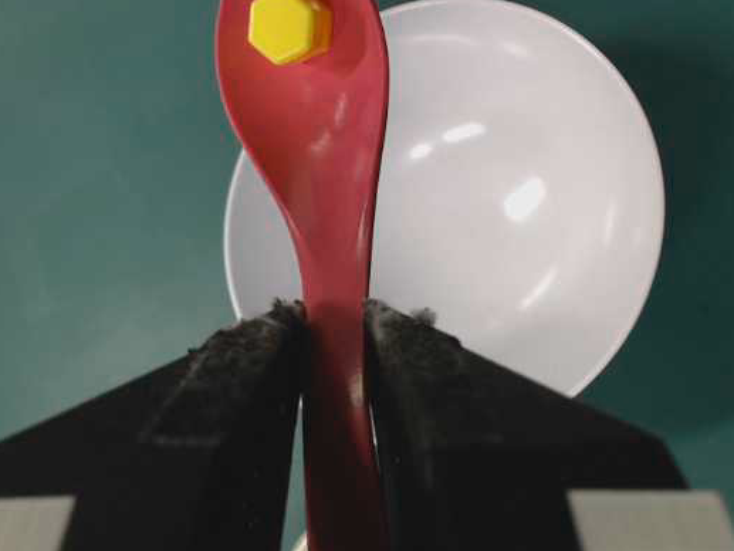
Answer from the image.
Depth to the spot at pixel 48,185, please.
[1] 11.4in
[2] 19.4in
[2] 19.4in
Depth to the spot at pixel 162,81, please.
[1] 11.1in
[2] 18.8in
[2] 18.8in
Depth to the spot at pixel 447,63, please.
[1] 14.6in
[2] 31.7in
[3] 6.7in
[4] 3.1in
[1] 14.6in
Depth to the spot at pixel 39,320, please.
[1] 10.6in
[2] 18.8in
[2] 18.8in
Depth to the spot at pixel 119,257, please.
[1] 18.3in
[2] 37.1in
[1] 18.3in
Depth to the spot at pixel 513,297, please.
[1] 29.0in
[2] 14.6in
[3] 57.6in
[2] 14.6in
